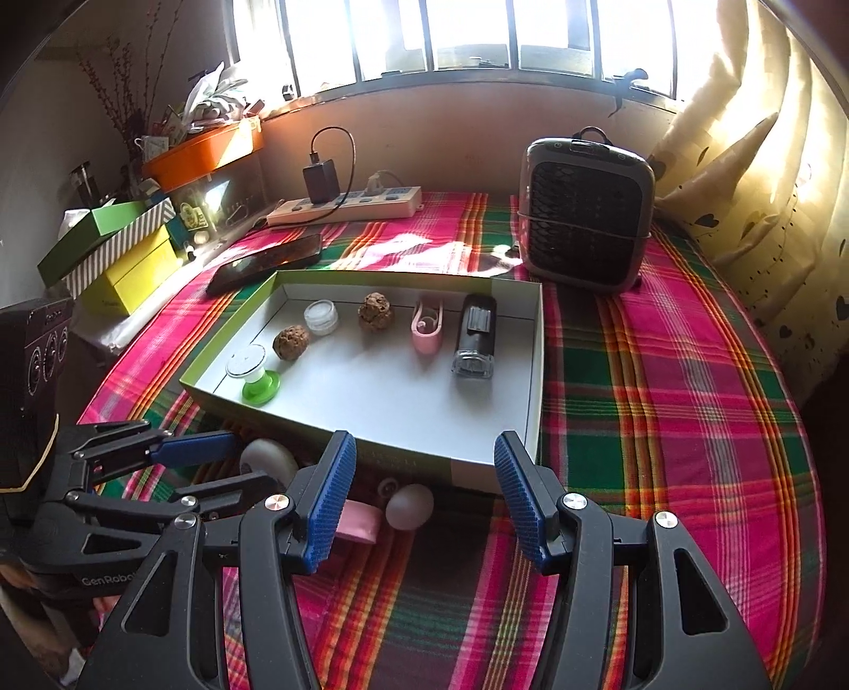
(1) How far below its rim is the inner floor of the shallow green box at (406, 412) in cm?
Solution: 3.5 centimetres
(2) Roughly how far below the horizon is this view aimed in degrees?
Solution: 44°
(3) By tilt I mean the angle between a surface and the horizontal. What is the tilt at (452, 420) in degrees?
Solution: 0°
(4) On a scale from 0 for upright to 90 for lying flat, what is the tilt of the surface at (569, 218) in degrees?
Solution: 9°
